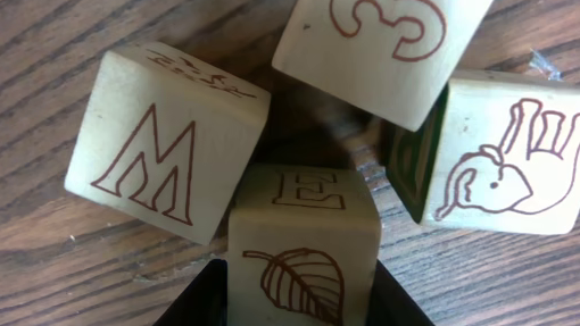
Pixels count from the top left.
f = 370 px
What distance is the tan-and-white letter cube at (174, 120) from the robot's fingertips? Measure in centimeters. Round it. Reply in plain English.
Straight-line range from the fingertips to the tan-and-white letter cube at (174, 120): 5 cm.
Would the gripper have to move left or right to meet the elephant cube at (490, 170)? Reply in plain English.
Measured against the claw, the elephant cube at (490, 170) lies right.
